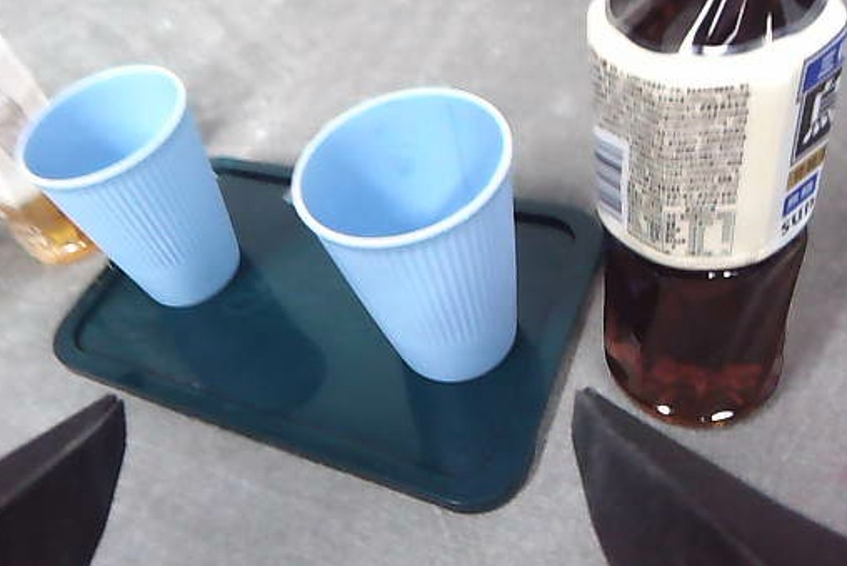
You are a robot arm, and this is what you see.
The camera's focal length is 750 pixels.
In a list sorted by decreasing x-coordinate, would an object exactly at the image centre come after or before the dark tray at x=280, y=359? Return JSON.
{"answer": "before"}

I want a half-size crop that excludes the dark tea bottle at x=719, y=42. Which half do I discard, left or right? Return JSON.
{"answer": "right"}

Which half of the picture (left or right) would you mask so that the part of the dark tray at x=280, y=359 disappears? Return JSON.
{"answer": "left"}

